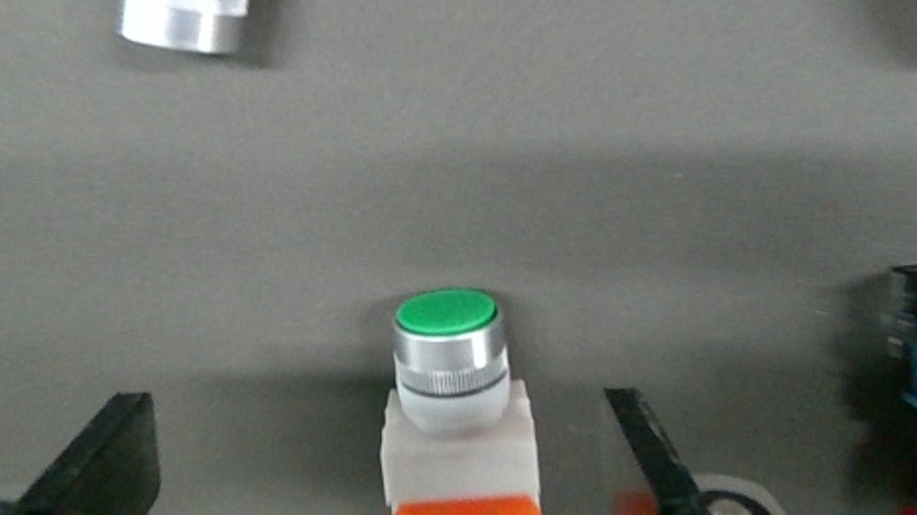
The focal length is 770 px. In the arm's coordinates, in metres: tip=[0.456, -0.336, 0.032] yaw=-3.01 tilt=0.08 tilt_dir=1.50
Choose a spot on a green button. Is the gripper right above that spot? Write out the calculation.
Green button: at (457, 429)
Where the gripper would land: (392, 363)
Gap right in the image ≈ 0.017 m
Gap up in the image ≈ -0.004 m
Image right, in the arm's axes = (cos(yaw), sin(yaw)) = (cos(-3.01), sin(-3.01)) = (-0.991, -0.131)
Image up, in the arm's axes = (-sin(yaw), cos(yaw)) = (0.131, -0.991)
Move = gap right × image right + gap up × image up = 0.017 × (-0.991, -0.131) + (-0.004) × (0.131, -0.991) = (-0.017, 0.002) m
Goal = tip + move = (0.456, -0.336) + (-0.017, 0.002) = (0.439, -0.334) m
Length of the move = √((-0.017)² + 0.002²) = 0.017 m
Lined up (within 0.02 m)? 0.017 < 0.02, so yes
